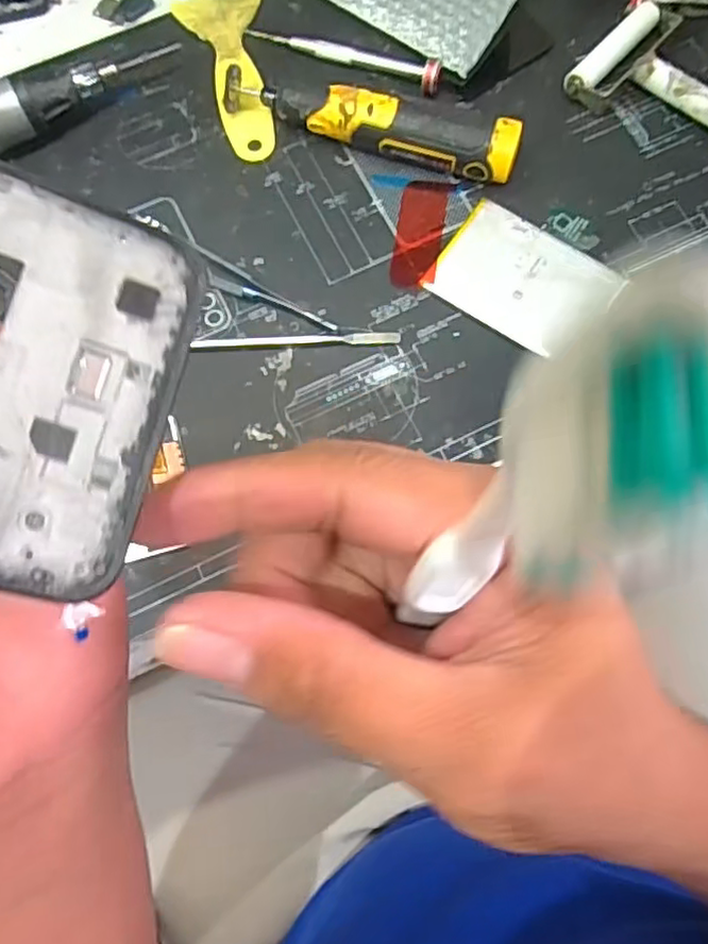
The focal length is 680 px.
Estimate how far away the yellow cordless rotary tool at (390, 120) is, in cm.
37.4
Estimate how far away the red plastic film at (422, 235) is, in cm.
37.0
